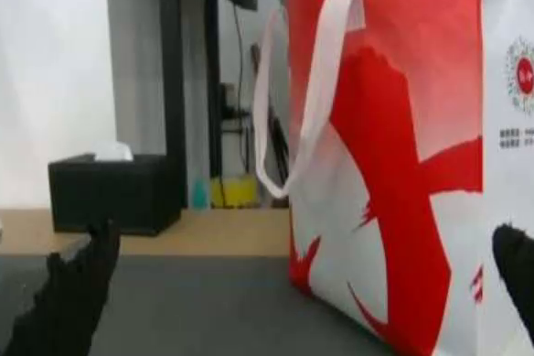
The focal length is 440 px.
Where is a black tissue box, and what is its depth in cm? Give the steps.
Position in the image: (134, 193)
Opposite edges: (50, 193), (177, 195)
Apparent size = sqrt((177 - 50)^2 + (195 - 193)^2) = 127 px
Actual size: about 22.0 cm
Distance = focal length * actual size / apparent size = 440 * 22.0 / 127 = 76.2 cm
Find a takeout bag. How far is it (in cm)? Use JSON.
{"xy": [464, 37], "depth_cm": 32.2}
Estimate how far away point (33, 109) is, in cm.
93.3
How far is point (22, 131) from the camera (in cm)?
94.3
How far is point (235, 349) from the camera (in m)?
0.45
